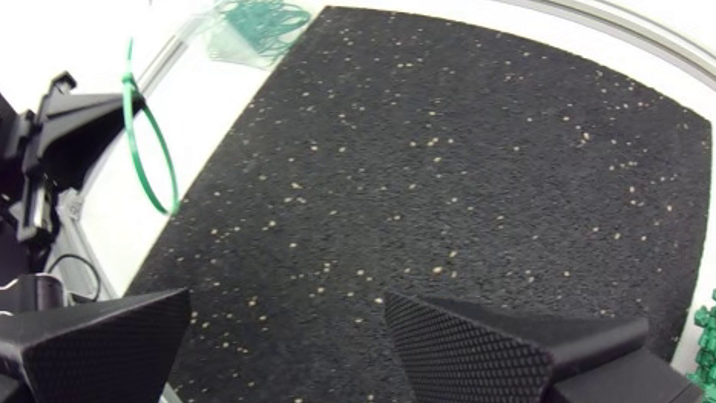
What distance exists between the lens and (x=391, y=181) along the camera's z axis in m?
0.352

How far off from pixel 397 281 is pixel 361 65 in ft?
0.919

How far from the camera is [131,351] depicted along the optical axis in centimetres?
7.0

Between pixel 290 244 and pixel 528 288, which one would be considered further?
pixel 290 244

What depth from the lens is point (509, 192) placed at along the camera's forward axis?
306mm

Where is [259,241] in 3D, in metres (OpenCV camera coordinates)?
(-0.108, 0.045, 0.375)

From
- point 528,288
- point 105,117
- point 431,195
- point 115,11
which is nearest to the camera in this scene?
point 105,117

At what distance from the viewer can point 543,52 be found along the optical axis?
1.146 ft

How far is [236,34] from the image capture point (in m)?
0.424

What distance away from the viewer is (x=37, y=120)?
168 mm

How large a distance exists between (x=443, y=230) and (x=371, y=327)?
0.355ft

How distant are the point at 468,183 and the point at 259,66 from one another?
1.231ft

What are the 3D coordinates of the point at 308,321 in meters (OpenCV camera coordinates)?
(-0.045, 0.115, 0.320)

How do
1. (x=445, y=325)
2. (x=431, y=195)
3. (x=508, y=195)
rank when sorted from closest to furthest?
1. (x=445, y=325)
2. (x=508, y=195)
3. (x=431, y=195)

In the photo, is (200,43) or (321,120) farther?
(200,43)

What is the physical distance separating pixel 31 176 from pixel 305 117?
0.323 metres

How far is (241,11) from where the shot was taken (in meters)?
0.408

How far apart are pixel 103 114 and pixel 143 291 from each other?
325 mm

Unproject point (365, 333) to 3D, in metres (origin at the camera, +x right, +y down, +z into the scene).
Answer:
(0.010, 0.118, 0.298)

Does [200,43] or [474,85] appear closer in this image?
[474,85]

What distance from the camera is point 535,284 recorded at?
26.6 cm

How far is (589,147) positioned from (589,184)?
40mm

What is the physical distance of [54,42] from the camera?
442 mm
